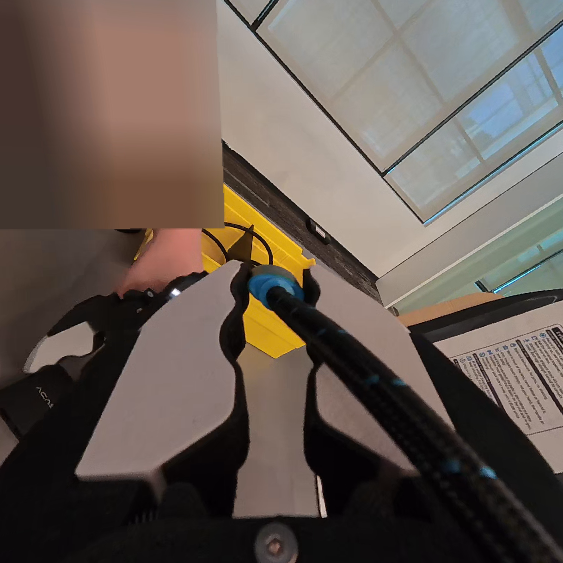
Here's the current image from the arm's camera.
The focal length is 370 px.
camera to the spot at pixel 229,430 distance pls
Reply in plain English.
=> Approximately 0.071 meters.
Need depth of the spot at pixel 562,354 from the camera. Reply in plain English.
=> I'd say 0.466 meters.
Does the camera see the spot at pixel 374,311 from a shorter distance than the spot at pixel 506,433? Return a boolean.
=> False
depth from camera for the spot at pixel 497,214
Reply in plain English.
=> 3.337 meters, roughly.
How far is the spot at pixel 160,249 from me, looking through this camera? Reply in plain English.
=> 0.352 meters.
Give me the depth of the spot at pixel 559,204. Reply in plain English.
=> It's about 3.254 meters away.
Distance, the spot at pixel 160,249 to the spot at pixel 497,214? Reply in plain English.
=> They're about 3.654 meters apart.
